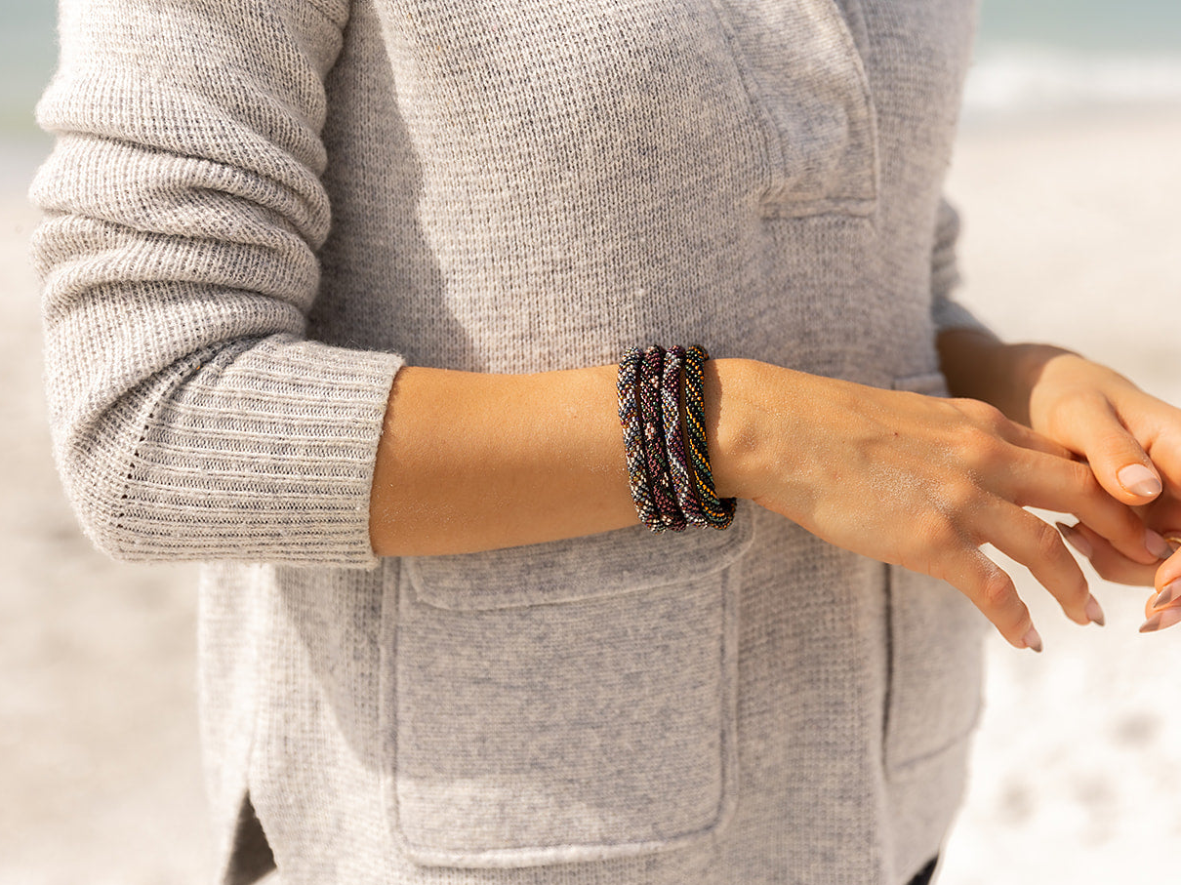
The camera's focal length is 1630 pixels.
distance from camera to the beaded bracelet located at (670, 439), in cm?
Answer:
59.2 cm
How far is the surface at (431, 429) from the beaded bracelet located at (670, 439), in cm?
Answer:
8.5 cm
What depth does the camera see the surface at (570, 50) at, in cm?
Answer:
59.7 cm
Going by depth from the camera, is the surface at (431, 429) the nearer one relative to the surface at (875, 693)? (yes/no)
Answer:
yes
How far does the camera sit from the surface at (117, 434), in cm?
Answer:
56.6 cm
